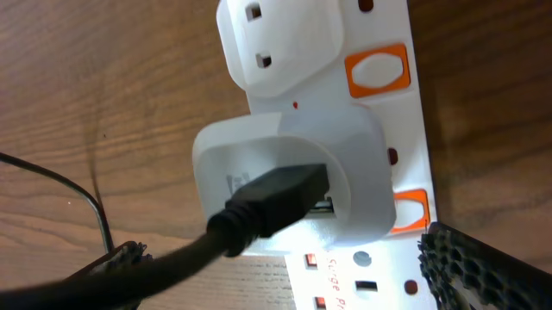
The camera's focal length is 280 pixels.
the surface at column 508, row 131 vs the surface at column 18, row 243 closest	the surface at column 508, row 131
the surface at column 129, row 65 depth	174 millimetres
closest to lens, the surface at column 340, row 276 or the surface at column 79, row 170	the surface at column 340, row 276
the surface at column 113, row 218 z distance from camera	215 millimetres
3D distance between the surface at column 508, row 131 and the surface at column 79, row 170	268 millimetres
